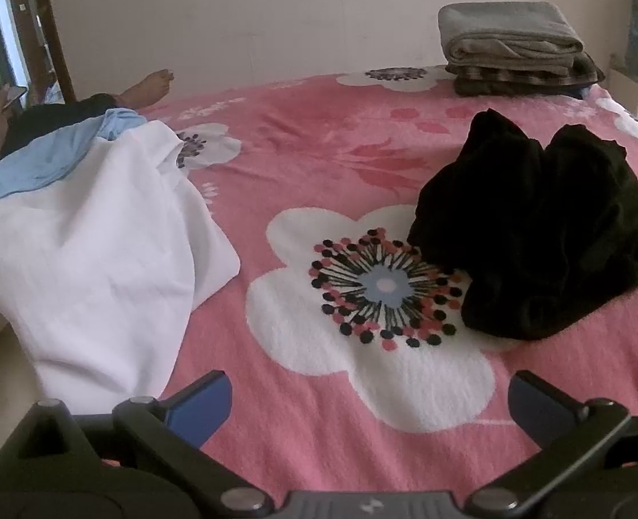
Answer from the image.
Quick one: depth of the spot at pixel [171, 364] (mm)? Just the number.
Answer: 295
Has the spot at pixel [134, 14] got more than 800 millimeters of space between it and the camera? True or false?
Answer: True.
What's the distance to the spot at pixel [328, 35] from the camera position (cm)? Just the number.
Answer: 139.5
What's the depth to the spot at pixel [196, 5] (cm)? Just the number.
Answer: 129.6
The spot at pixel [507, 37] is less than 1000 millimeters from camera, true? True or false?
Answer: True.
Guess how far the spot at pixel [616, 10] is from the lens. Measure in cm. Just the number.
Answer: 124.8
